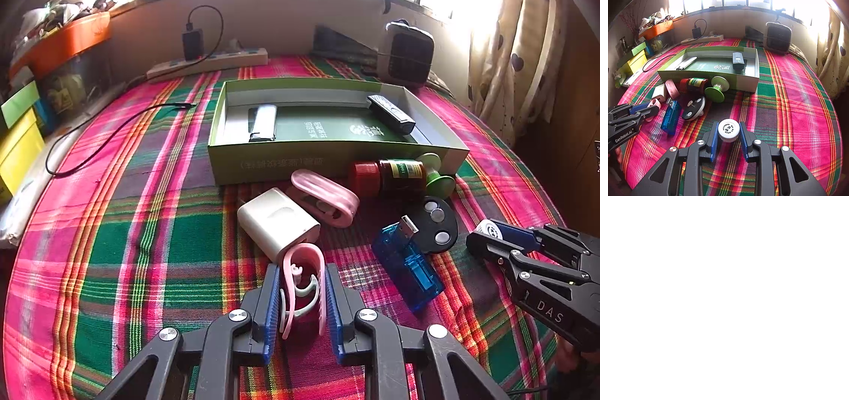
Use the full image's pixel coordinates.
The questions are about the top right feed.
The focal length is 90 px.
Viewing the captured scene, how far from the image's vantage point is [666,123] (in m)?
0.11

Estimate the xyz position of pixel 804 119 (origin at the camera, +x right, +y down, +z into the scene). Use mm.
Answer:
(140, 33, 125)

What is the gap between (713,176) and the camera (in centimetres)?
8.5

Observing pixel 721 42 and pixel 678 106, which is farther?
pixel 721 42

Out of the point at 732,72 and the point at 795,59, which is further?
the point at 795,59

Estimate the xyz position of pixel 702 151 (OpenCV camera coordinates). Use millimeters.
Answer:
(-22, 43, 69)

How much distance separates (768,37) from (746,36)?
0.21 metres

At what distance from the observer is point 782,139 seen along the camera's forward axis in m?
0.11

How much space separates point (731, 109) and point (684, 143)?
90 millimetres

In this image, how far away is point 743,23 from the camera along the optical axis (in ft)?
1.26

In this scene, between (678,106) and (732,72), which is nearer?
(678,106)

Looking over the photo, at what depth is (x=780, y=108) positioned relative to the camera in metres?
0.14

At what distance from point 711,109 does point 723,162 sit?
0.09m

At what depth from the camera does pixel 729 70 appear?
0.696 feet

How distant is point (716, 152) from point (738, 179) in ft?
0.15

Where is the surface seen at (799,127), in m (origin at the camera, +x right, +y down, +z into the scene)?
(0.121, 0.044, 0.117)

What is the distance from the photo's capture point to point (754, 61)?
0.24 meters

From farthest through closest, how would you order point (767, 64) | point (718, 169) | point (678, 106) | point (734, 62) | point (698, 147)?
1. point (767, 64)
2. point (734, 62)
3. point (678, 106)
4. point (718, 169)
5. point (698, 147)

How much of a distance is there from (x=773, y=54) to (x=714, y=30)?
1.294ft

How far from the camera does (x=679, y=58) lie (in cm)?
25.1

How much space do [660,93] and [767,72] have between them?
9.76 inches

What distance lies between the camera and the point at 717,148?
10.9cm

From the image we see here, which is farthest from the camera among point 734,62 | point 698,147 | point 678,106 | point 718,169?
point 734,62
